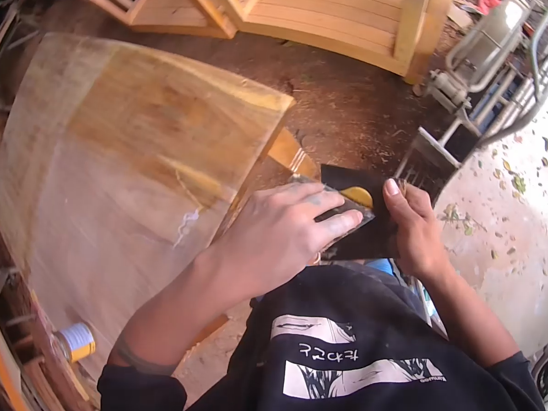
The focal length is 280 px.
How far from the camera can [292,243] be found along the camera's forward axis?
21.2 cm

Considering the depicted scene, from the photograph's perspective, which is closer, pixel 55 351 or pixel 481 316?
pixel 481 316

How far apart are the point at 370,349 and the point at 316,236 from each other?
0.160 m

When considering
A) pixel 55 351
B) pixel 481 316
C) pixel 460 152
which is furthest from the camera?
pixel 460 152

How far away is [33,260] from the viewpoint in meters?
0.738

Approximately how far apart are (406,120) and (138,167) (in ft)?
3.578

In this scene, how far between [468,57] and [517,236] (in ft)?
2.100

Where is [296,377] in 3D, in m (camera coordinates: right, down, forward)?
(0.020, 0.156, 0.222)

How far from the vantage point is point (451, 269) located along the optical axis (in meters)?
0.246

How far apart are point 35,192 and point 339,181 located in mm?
1029

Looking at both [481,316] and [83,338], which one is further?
[83,338]

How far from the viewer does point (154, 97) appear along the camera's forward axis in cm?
60.4

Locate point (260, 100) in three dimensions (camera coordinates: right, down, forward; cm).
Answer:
(-2.6, -20.8, 53.0)

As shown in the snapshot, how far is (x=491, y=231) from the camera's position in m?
0.767

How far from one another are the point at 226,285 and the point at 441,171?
1053 millimetres

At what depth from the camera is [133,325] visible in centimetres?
24.4

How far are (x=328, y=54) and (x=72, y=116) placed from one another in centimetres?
111.9

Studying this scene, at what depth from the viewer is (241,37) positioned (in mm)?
1344

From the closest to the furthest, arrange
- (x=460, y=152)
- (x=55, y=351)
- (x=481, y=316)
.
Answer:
(x=481, y=316) → (x=55, y=351) → (x=460, y=152)

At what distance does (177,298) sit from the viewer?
236 mm

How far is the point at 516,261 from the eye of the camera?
0.729 m

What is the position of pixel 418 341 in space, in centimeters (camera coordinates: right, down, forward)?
(17.4, 15.9, 27.7)
